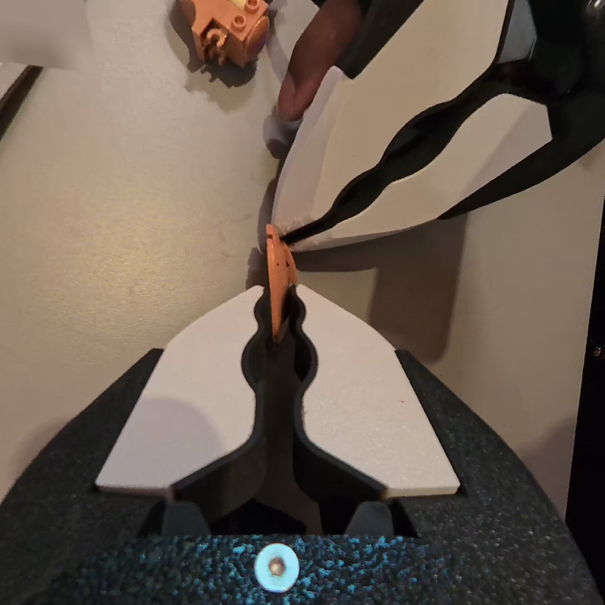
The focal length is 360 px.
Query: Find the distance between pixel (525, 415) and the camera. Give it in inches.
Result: 8.0in from the camera.
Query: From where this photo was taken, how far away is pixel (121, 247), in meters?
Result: Approximately 0.125m.
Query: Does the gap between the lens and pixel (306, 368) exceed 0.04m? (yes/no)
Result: Yes.
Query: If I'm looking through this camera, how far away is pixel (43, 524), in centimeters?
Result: Close to 5.3cm.
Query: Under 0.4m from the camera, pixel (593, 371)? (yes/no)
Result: Yes.
